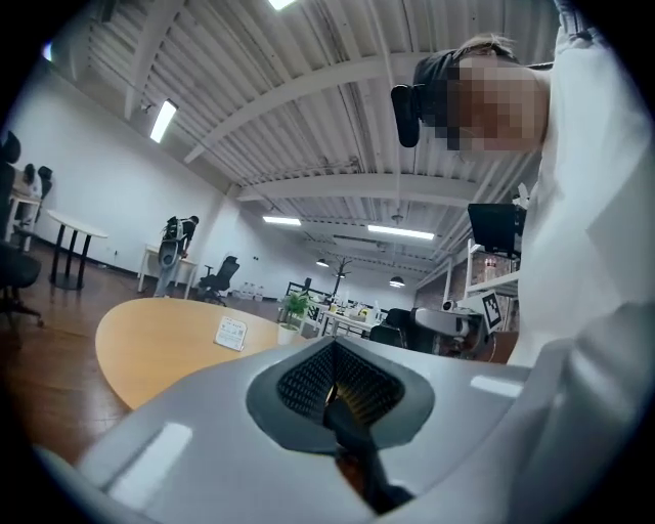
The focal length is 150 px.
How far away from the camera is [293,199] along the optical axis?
380.8cm

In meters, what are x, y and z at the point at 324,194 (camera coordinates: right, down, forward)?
(-0.094, -1.180, 2.635)

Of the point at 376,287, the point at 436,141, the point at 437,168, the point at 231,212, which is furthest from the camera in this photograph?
the point at 376,287

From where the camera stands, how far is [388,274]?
498.4 cm

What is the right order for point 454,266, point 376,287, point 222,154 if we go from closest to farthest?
1. point 222,154
2. point 454,266
3. point 376,287

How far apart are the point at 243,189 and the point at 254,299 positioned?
344.7cm

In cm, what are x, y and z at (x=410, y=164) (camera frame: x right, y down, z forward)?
(117.4, -140.9, 188.6)

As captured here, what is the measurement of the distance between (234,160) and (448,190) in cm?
400.7

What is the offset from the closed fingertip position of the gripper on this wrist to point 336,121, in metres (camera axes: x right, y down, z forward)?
(0.068, -1.829, 1.456)

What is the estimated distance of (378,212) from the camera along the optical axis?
11.021ft

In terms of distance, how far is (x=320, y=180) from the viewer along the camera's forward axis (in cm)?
263.5

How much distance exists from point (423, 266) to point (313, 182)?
13.622 ft

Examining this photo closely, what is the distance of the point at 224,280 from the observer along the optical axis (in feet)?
10.260

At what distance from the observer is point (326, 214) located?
13.786 feet

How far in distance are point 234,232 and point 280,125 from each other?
337.8cm

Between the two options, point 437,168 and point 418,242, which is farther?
point 418,242

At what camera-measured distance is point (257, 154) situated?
2424 mm

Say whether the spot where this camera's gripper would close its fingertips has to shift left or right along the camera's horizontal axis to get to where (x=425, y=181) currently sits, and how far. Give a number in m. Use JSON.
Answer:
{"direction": "right", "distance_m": 1.376}

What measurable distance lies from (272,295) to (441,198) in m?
5.648

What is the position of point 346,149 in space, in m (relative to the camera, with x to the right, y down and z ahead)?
(0.240, -1.647, 1.997)

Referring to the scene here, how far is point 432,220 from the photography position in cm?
293.2

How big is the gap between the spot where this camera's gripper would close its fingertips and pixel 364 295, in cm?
519.5

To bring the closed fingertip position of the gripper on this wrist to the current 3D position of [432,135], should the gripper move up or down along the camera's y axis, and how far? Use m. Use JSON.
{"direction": "up", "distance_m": 1.543}

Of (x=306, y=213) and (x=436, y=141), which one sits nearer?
(x=436, y=141)

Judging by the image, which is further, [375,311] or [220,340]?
[375,311]

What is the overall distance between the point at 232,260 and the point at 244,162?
7.364ft

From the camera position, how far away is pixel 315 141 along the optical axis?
1.973 m
